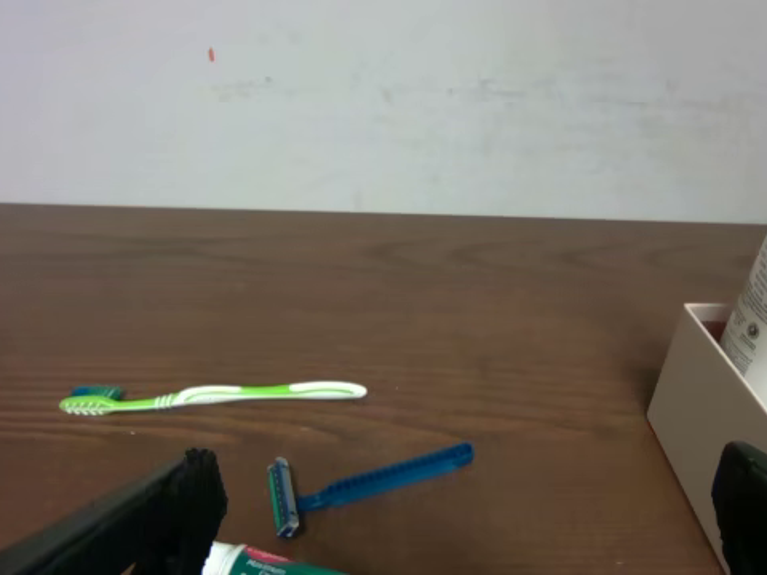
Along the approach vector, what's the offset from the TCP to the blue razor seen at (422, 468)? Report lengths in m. Something like 0.154 m.
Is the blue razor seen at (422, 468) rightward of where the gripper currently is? no
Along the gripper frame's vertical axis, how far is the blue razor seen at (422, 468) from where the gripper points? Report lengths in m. The up/down move of the end effector in its own frame that lines it up with the blue razor seen at (422, 468) is 0.155 m down.
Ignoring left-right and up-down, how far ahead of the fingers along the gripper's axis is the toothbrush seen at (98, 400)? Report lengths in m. 0.193 m along the approach axis.
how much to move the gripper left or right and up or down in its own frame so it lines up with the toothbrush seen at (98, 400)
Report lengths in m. You'd move 0.230 m to the left and 0.137 m down.
